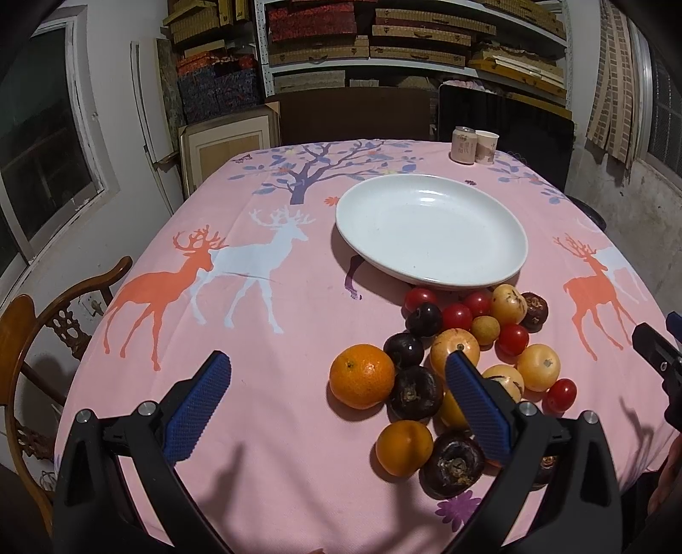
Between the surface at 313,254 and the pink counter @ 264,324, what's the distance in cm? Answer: 11.5cm.
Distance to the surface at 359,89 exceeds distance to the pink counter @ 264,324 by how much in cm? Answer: 87.4cm.
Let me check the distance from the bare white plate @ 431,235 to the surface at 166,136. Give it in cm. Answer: 165.7cm.
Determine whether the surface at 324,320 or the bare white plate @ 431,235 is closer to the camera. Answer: The surface at 324,320.
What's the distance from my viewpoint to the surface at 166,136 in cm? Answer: 116.8cm.
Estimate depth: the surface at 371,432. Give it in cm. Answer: 16.8cm.
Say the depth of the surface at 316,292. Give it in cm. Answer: 27.3cm.
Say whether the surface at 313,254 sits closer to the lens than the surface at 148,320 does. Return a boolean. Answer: False
